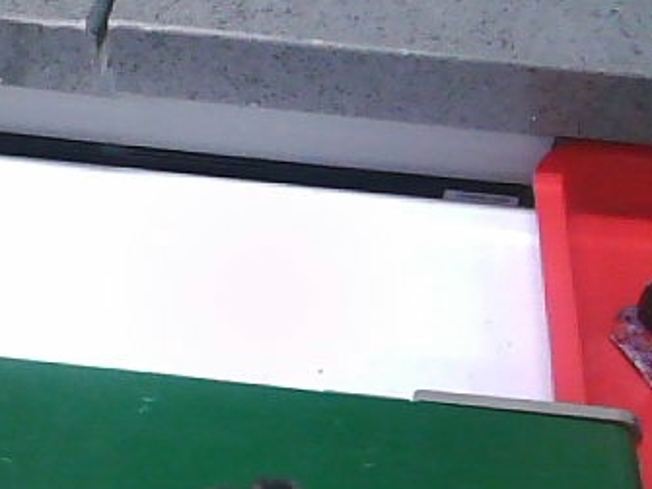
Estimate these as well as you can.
Estimate how far from the lens point (x=625, y=8) is. Say it as you would aloud.
Answer:
forty-seven centimetres
From where this photo was taken, how far away is point (x=53, y=39)? Say it as you would aloud.
Answer:
forty-four centimetres
For this image, determine the depth of point (x=479, y=57). Say it as you would aloud.
Answer:
forty-four centimetres
What's the distance to point (x=349, y=94) from the camera position? Say it as you would aloud.
Answer:
forty-five centimetres
How much distance lies between point (x=625, y=8) and point (x=479, y=57), point to point? Say it as you would aloud.
Answer:
eight centimetres
Camera-to-point (x=526, y=137) range? Say it as you would aloud.
Answer:
forty-eight centimetres
Could you tell me how far apart point (x=349, y=94) and point (x=53, y=39) really are? Say it as you would aloud.
Answer:
fourteen centimetres
